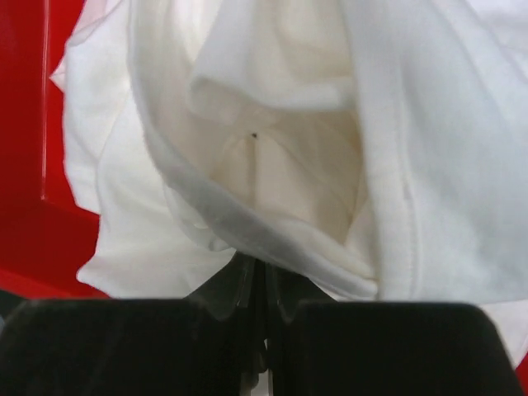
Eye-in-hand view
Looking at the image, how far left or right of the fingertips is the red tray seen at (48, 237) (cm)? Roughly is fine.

14 left

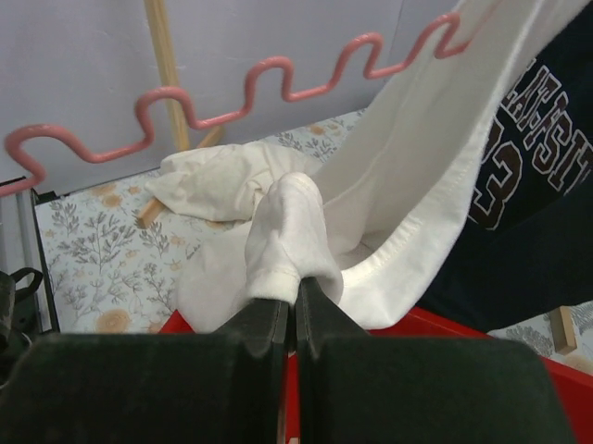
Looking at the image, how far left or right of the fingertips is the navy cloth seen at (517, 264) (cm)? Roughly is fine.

20 right

